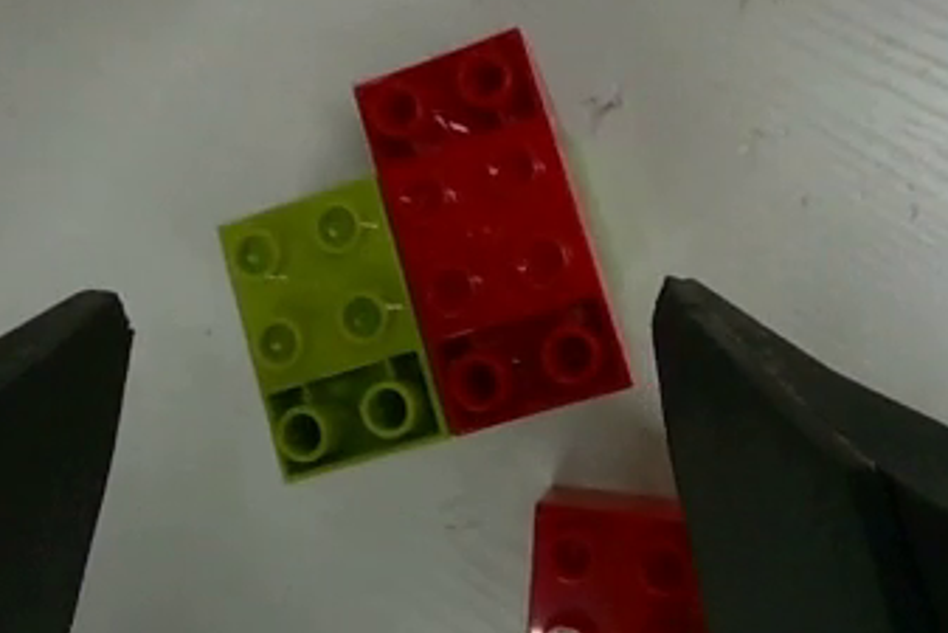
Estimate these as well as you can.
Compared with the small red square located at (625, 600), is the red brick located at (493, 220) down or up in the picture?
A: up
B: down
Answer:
A
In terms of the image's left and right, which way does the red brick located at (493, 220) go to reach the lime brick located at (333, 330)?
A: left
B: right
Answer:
A
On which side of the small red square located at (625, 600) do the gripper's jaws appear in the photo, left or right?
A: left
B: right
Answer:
A
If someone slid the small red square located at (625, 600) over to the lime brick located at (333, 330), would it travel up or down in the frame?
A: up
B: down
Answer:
A
